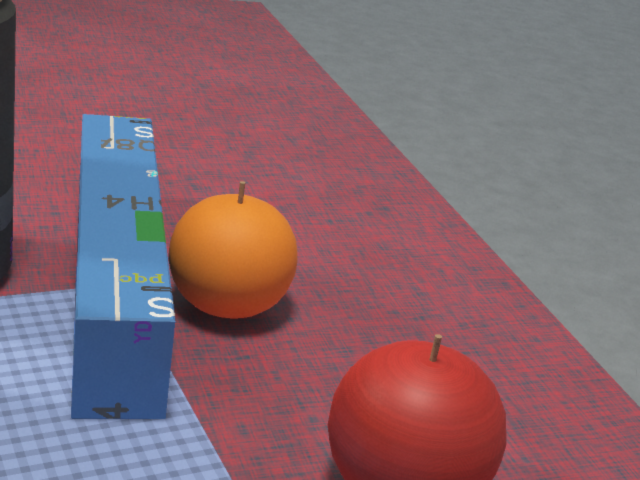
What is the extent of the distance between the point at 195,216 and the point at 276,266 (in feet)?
0.14

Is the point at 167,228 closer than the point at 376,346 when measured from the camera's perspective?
No

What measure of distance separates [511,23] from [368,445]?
441.2 centimetres

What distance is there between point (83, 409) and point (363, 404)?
11.5 centimetres

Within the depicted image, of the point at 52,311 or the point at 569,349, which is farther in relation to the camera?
the point at 569,349

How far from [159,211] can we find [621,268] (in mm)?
2253

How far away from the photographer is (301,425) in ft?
1.39

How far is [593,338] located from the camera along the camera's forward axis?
2242 mm

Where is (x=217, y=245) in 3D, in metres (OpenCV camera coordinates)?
(-0.045, 0.002, 0.455)

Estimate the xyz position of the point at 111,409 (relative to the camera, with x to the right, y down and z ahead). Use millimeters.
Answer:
(-81, 66, 405)

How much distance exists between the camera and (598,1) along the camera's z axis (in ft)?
17.15

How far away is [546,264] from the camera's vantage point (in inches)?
99.37

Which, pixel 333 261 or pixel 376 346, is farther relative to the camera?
pixel 333 261

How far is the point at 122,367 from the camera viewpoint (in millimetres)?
396

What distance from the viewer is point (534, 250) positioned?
8.474ft

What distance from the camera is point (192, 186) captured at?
60.8 cm

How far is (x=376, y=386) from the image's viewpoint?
1.188ft

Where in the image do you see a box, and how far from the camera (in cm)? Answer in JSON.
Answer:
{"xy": [121, 276], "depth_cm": 41.3}
